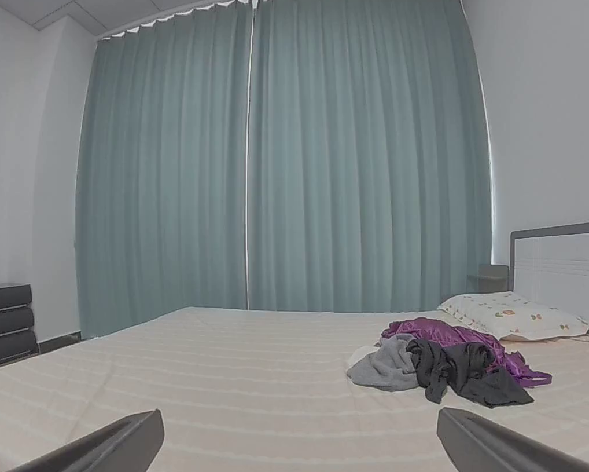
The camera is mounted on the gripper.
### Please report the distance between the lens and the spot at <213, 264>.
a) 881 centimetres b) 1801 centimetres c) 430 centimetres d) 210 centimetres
d) 210 centimetres

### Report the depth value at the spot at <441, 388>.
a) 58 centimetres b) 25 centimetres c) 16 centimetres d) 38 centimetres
a) 58 centimetres

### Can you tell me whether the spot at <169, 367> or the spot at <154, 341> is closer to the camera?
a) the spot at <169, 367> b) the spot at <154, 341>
a) the spot at <169, 367>

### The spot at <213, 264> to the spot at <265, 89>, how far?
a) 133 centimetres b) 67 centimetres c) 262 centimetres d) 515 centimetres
a) 133 centimetres

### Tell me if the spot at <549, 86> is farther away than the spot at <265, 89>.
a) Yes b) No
b) No

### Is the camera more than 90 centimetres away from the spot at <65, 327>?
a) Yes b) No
a) Yes

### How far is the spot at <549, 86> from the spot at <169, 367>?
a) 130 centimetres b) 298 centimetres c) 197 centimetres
c) 197 centimetres

